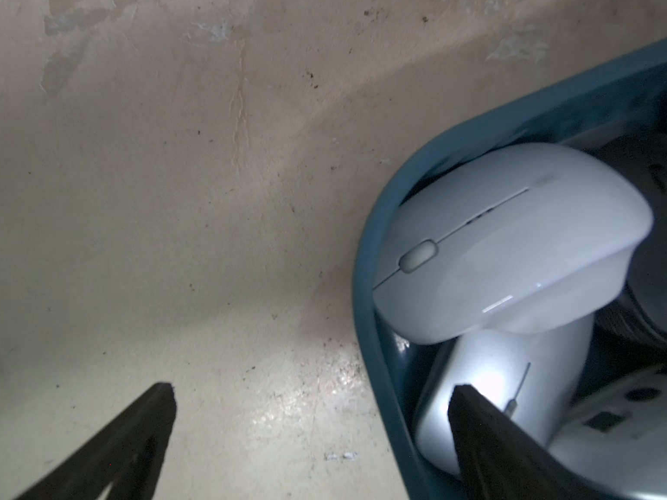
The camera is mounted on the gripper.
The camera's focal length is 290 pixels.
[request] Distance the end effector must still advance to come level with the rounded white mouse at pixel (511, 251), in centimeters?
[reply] 2.3 centimeters.
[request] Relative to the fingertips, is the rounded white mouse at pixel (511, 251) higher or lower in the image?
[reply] Higher.
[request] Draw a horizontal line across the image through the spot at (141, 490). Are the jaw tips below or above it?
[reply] Above.
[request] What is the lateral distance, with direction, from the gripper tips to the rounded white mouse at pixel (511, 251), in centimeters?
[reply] Right by 6.6 centimeters.
